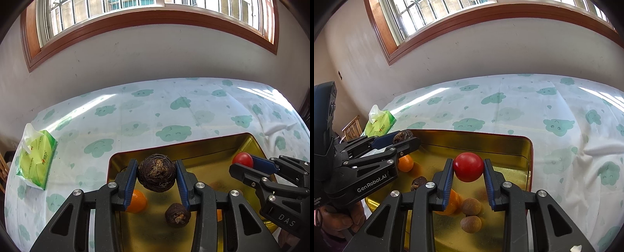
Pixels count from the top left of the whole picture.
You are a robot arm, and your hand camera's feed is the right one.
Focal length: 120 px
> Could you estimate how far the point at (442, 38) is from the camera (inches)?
~16.9 inches
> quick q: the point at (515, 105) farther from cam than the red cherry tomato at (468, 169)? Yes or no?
Yes
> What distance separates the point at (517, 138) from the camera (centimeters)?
~13.7 centimeters
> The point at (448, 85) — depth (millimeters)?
~450 millimeters
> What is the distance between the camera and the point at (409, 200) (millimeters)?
~64 millimeters
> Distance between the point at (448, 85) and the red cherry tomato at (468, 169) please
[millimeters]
~420 millimeters
